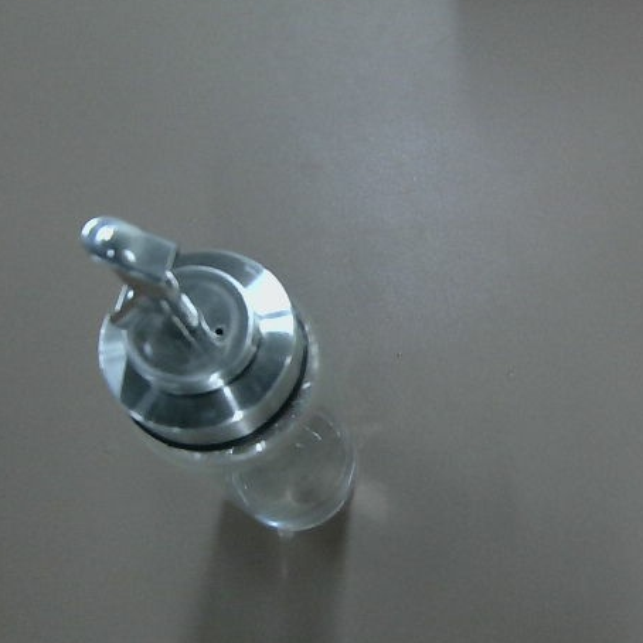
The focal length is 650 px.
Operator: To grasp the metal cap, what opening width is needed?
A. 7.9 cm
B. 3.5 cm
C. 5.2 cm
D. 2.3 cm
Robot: C
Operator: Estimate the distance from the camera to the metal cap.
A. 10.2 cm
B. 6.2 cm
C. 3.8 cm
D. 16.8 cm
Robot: D
